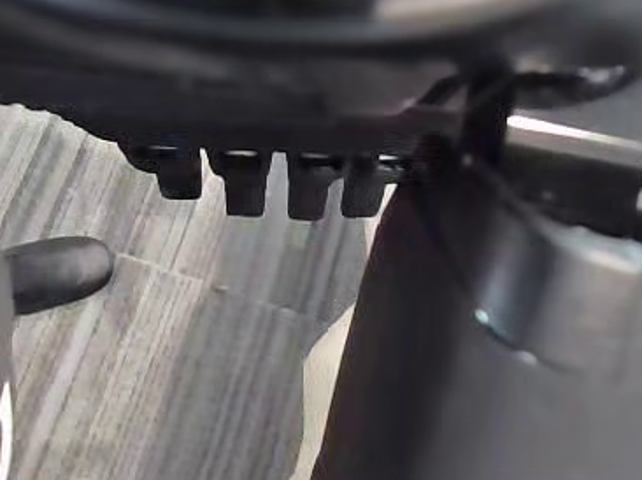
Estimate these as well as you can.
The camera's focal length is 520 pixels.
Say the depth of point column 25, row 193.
Along the camera's viewing axis, point column 25, row 193 is 54.5cm out.
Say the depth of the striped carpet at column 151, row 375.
Along the camera's viewing axis, the striped carpet at column 151, row 375 is 56.0cm out.
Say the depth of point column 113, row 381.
Along the camera's viewing axis, point column 113, row 381 is 54.7cm out.
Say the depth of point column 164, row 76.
Along the camera's viewing axis, point column 164, row 76 is 5.3cm out.
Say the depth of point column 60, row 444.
Along the camera's viewing axis, point column 60, row 444 is 52.1cm out.
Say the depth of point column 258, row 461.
Along the camera's viewing axis, point column 258, row 461 is 58.5cm out.
